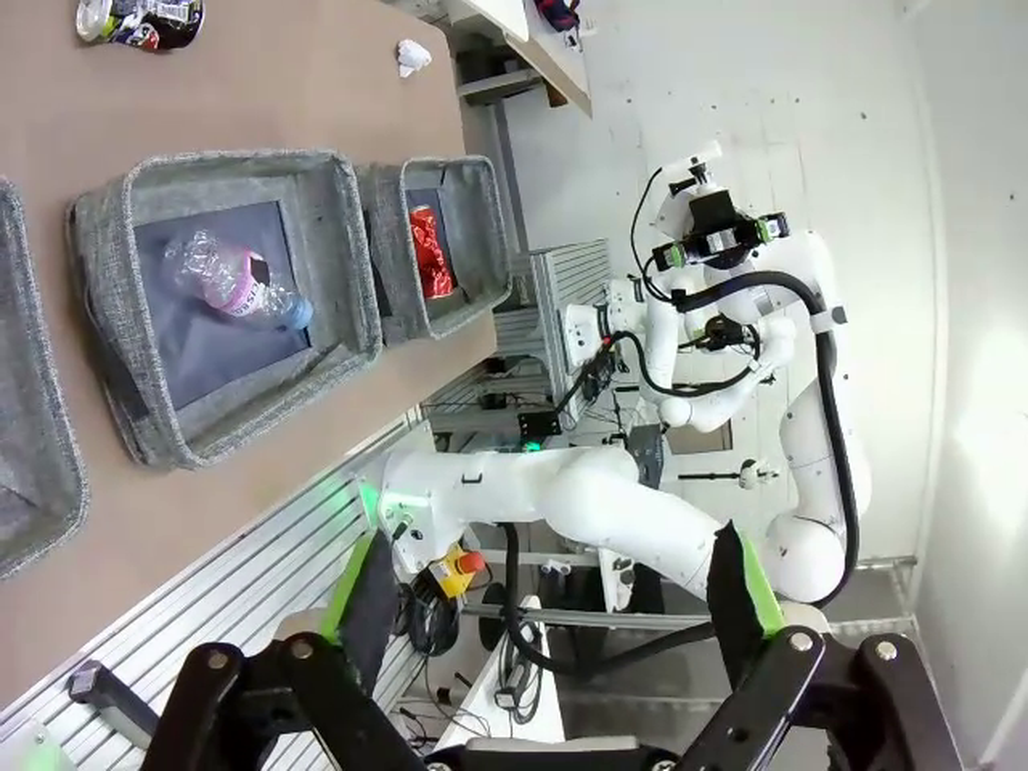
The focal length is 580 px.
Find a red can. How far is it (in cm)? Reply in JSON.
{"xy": [434, 249], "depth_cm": 74.8}
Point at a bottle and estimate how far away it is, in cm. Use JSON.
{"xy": [233, 281], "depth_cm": 43.1}
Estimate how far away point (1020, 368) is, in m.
2.065
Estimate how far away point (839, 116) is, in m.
2.792
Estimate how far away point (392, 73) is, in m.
0.745
